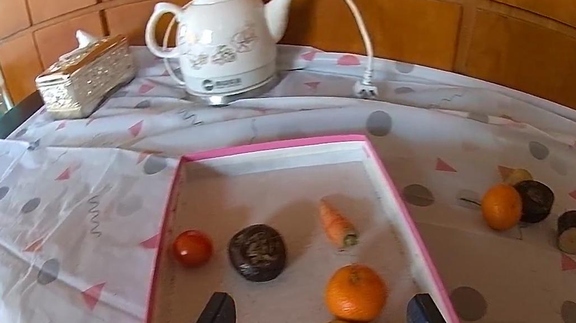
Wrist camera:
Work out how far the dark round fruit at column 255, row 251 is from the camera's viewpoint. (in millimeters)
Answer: roughly 237 millimeters
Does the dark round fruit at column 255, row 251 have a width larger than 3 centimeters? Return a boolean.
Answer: true
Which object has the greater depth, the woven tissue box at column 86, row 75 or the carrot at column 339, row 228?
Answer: the woven tissue box
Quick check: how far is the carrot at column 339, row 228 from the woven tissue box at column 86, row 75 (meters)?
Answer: roughly 0.516 meters
